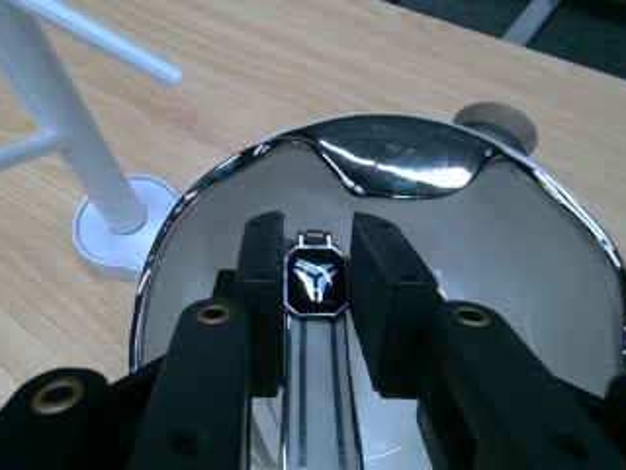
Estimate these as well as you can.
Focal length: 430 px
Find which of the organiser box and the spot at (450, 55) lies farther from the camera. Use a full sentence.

I can't find the organiser box in this picture.

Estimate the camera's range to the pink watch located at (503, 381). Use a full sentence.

I can't spot any pink watch.

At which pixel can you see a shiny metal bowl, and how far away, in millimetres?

(554, 243), 123 mm

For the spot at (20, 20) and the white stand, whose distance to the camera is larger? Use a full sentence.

Checking the spot at (20, 20) against the white stand, the farther from the camera turns out to be the white stand.

